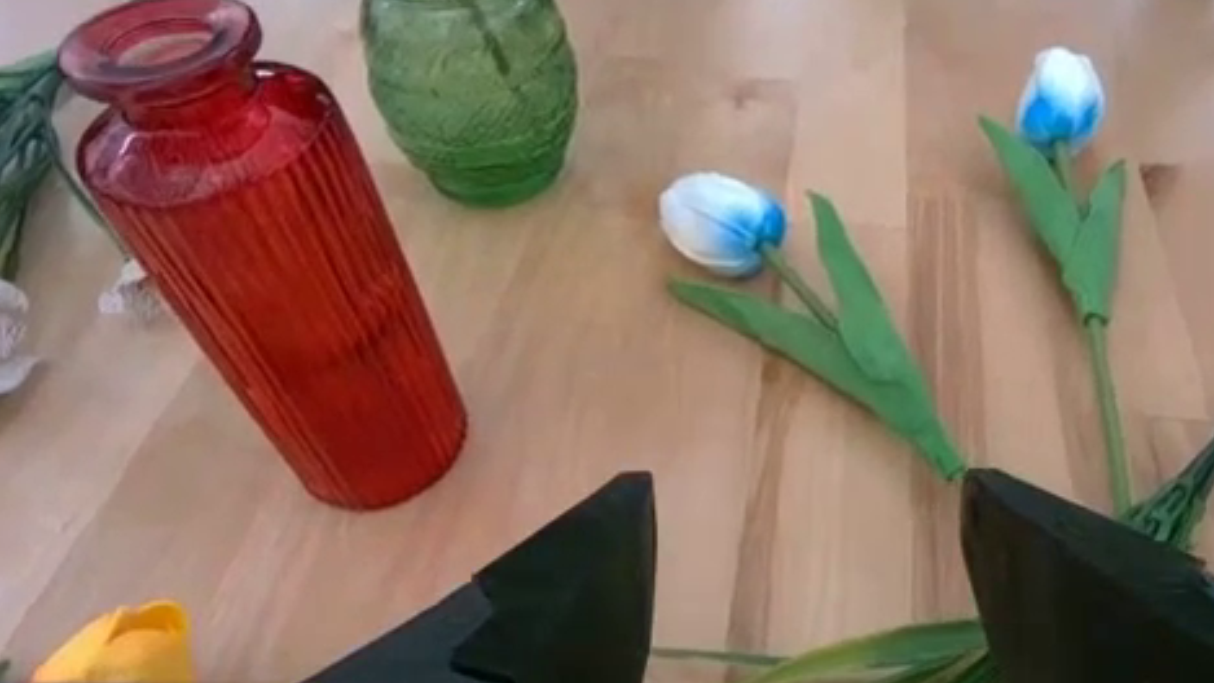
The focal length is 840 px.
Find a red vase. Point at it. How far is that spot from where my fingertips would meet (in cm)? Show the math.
Where the fingertips would meet: at (803, 520), depth ~ 11.0 cm
Red vase: at (280, 262), depth ~ 17.7 cm
Forward = object depth - fingertip depth = 17.7 - 11.0 = 6.7 cm
Right of the fingertips ~ -10.4 cm
Down from the fingertips ~ -4.3 cm
Distance = sqrt(forward**2 + right**2 + down**2) = sqrt(6.7**2 + (-10.4)**2 + (-4.3)**2) = 13.1 cm
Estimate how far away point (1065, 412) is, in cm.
26.4
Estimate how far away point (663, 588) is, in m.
0.228
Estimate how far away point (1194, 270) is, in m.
0.305
